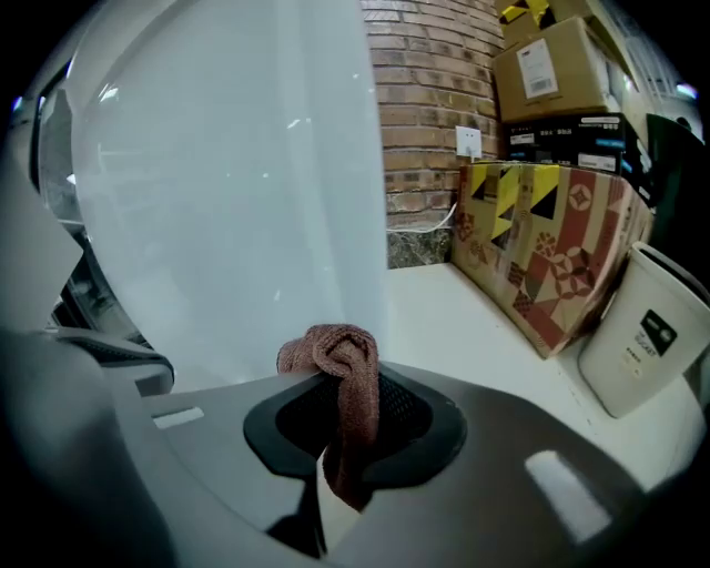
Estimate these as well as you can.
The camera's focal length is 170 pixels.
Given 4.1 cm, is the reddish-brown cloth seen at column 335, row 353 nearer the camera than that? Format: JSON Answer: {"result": false}
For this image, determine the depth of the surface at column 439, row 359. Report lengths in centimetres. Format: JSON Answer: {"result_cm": 25.6}
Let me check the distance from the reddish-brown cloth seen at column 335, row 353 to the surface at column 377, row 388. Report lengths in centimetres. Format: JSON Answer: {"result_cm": 3.1}
